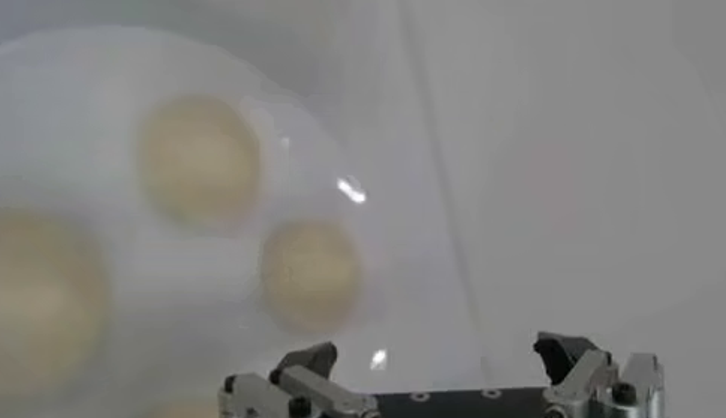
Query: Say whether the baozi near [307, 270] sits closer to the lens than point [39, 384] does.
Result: no
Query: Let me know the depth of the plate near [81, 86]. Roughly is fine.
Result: ~30 centimetres
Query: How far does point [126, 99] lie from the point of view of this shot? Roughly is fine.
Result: ~32 centimetres
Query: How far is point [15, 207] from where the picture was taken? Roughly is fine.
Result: ~26 centimetres
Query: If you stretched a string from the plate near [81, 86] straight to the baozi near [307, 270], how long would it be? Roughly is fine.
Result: ~20 centimetres
